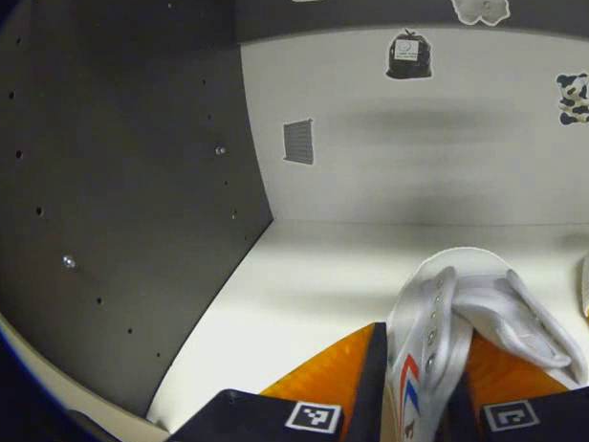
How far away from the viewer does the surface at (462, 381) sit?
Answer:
0.081 meters
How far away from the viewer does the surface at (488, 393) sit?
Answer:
0.068 meters
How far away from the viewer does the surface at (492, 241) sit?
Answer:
0.240 meters
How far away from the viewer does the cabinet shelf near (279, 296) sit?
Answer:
0.250 meters
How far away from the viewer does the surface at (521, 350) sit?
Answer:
0.084 meters
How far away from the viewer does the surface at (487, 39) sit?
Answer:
0.152 meters
